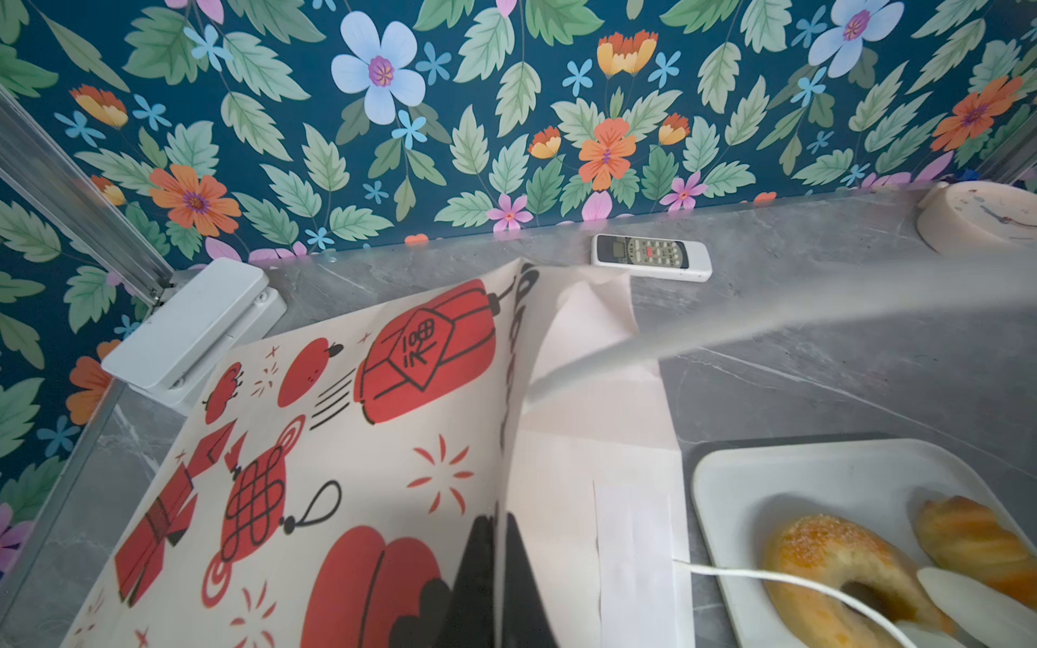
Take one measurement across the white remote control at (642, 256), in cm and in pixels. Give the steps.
True size ≈ 13.5 cm
Endpoints: (591, 253), (711, 262)
Size in pixels = √((711 − 591)² + (262 − 253)²) = 120 px
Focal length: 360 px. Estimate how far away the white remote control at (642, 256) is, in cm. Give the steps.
Distance from the camera = focal length × true size / size in pixels = 360 × 13.5 / 120 = 40.5 cm
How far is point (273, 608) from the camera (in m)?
0.123
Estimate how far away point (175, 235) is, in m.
0.444
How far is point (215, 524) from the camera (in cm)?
16.5
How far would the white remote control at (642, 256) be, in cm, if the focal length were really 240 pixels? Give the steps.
Distance from the camera = focal length × true size / size in pixels = 240 × 13.5 / 120 = 27.0 cm
